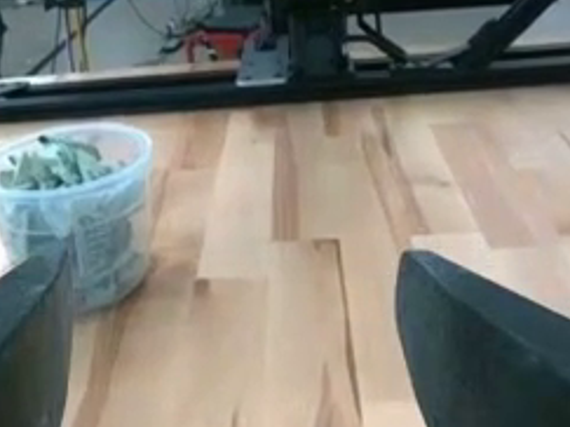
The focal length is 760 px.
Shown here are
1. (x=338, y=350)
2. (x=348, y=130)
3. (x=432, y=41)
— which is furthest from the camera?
(x=432, y=41)

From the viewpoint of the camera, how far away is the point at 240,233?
407 millimetres

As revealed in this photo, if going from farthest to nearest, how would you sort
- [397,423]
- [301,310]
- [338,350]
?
[301,310], [338,350], [397,423]

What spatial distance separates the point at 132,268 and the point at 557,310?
18.9 centimetres

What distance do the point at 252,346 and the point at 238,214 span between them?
0.350ft

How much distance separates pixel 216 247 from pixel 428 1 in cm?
44.6

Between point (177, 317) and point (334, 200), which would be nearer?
point (177, 317)

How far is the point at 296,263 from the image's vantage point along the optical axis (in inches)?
15.05

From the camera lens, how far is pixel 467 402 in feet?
0.301

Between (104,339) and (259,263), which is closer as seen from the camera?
(104,339)

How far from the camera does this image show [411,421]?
11.66 inches

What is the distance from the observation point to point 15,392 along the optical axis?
7.6 cm

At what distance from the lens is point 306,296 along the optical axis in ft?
1.182

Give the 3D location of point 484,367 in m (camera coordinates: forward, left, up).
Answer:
(0.088, -0.021, -0.016)

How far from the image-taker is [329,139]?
0.497 metres

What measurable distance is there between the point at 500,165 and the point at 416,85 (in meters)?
0.120

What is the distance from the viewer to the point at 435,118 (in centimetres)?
51.1

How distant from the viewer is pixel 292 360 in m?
0.325

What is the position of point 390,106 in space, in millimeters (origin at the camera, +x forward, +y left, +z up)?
(534, -70, 74)

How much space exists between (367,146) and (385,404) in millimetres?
214

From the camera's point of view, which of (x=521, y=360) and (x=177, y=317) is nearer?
(x=521, y=360)

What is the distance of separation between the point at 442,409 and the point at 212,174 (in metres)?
0.375

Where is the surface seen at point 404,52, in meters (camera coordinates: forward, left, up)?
(0.596, -0.089, 0.124)
